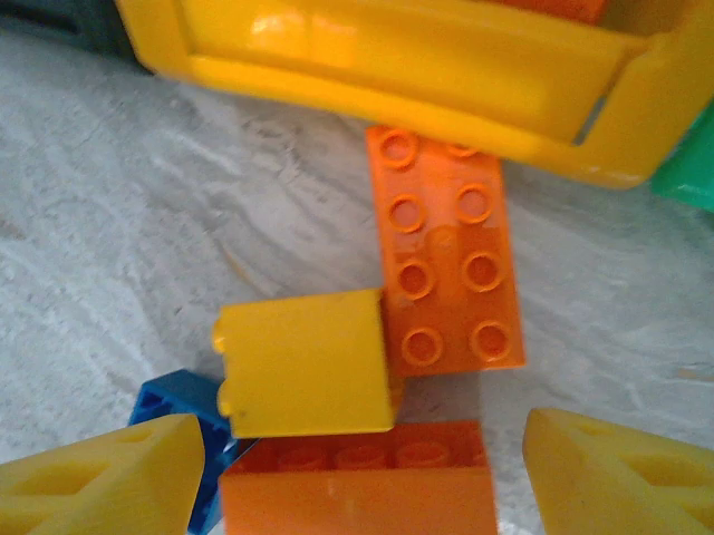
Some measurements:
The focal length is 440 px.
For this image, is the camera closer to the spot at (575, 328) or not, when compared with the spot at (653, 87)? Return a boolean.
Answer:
false
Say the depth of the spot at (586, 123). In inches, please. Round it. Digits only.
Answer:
3
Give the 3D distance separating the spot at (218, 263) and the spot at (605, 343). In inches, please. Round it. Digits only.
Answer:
5
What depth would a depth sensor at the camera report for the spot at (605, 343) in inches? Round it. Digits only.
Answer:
5
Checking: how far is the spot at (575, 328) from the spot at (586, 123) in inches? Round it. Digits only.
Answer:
2
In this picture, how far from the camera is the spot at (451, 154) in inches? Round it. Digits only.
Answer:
4
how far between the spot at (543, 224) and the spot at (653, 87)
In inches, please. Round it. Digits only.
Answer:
2
